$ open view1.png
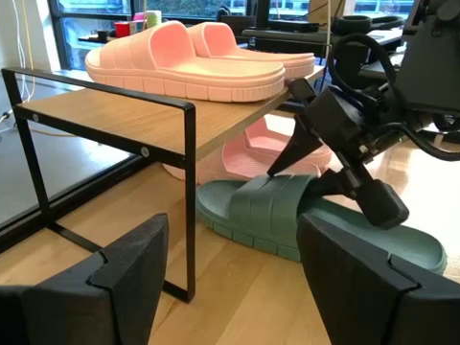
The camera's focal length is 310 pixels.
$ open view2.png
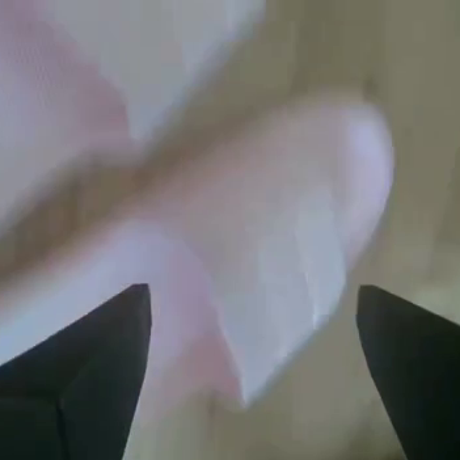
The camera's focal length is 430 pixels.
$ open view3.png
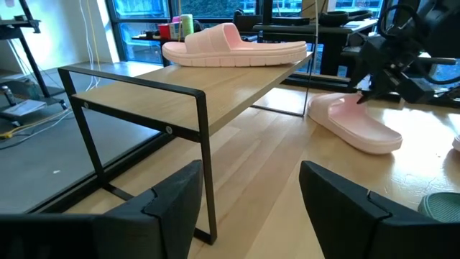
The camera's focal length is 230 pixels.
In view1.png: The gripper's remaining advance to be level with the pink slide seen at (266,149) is 37 cm.
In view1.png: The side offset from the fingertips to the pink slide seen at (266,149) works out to 8 cm right.
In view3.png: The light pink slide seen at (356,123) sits 46 cm from the camera.
